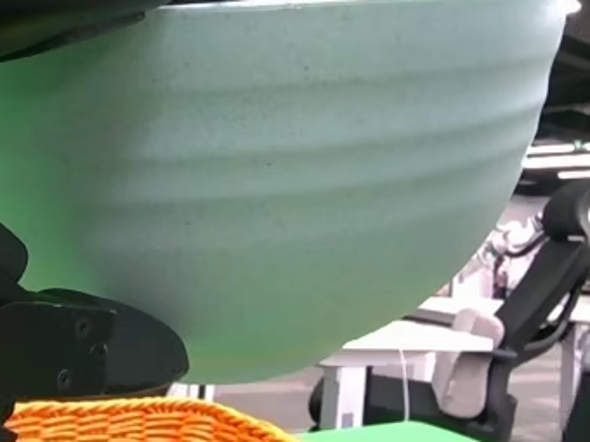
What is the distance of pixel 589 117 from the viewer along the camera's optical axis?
20.746 ft

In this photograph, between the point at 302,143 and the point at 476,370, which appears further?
the point at 476,370

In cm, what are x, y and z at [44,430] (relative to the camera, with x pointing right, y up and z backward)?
(-15.9, -13.4, -42.2)

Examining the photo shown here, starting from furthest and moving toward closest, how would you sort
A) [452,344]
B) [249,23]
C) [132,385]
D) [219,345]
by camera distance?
[452,344] → [219,345] → [132,385] → [249,23]

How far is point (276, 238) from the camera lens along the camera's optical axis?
13.7 centimetres

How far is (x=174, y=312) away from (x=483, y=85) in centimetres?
7.9

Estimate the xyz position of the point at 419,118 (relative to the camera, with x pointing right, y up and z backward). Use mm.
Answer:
(23, 20, -134)

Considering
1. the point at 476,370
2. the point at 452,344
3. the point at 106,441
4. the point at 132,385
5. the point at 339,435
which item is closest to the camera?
the point at 132,385

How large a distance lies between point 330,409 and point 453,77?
1203 millimetres

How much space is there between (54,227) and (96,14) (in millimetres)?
57

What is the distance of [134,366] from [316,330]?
0.05 meters

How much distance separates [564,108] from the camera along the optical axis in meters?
6.40

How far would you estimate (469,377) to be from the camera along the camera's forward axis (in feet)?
6.07

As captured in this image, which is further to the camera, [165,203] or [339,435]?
[339,435]

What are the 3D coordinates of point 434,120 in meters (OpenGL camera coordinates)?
(0.027, 0.020, -0.136)

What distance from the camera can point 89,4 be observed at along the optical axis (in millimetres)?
86

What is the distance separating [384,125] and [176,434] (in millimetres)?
379

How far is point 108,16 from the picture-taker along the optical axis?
0.301 ft

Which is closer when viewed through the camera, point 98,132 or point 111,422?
point 98,132

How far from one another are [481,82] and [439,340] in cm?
135.4

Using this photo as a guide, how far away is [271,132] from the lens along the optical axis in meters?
0.12

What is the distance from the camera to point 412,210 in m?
0.15

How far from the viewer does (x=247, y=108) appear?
12.2 centimetres
